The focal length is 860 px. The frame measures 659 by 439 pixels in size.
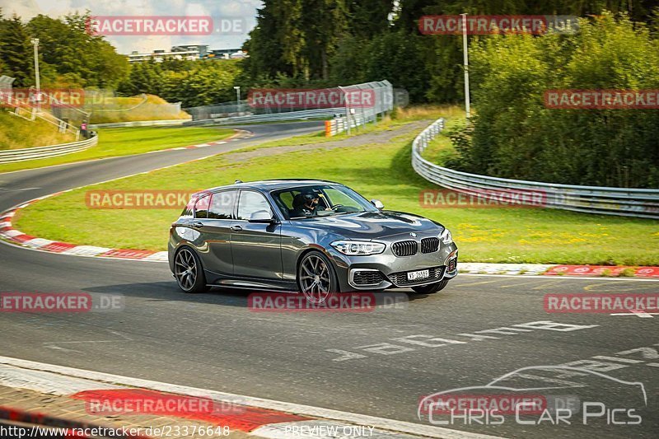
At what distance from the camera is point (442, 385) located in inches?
276

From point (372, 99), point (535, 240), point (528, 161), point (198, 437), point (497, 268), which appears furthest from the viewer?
point (372, 99)

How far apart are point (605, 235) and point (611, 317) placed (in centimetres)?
1085

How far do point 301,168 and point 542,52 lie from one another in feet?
41.4

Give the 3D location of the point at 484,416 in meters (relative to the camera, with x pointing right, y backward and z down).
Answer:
(1.10, -6.13, 1.40)

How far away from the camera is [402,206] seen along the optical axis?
27.7 metres

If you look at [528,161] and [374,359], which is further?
[528,161]

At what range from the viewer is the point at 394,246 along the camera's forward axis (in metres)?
10.8

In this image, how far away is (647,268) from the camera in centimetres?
1354

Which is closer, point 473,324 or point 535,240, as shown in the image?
point 473,324

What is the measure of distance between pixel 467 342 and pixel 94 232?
17.2 meters

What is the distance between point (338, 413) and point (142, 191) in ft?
94.4

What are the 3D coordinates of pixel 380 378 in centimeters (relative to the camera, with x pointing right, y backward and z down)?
(43, -737, 136)

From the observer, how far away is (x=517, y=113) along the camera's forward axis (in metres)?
32.5

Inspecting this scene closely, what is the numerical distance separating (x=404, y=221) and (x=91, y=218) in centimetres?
1792

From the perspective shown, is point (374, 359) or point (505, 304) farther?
point (505, 304)

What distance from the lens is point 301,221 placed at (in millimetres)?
11633

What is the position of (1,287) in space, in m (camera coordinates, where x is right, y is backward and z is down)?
(-5.51, -14.49, 1.13)

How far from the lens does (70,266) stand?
56.1 feet

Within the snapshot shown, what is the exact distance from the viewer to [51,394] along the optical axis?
22.6 feet

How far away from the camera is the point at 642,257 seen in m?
14.8

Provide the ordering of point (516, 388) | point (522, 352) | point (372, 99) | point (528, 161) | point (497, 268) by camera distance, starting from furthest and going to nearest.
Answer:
point (372, 99) → point (528, 161) → point (497, 268) → point (522, 352) → point (516, 388)

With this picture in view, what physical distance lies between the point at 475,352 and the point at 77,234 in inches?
686
